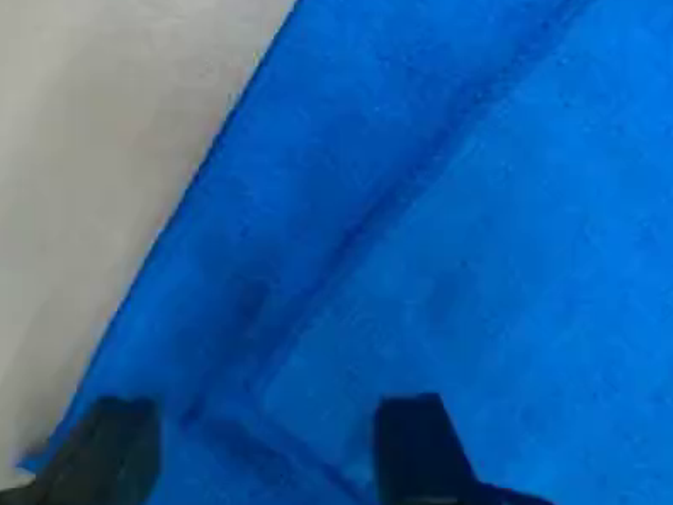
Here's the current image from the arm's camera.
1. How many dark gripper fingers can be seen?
Two dark gripper fingers can be seen.
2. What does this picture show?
A close-up of a blue cloth with a stitched hem lying on a pale surface, with two dark gripper fingers at the bottom edge.
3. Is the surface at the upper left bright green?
No, it's pale beige or grey.
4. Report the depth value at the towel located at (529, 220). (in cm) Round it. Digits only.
18
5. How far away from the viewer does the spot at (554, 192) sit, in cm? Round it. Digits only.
18
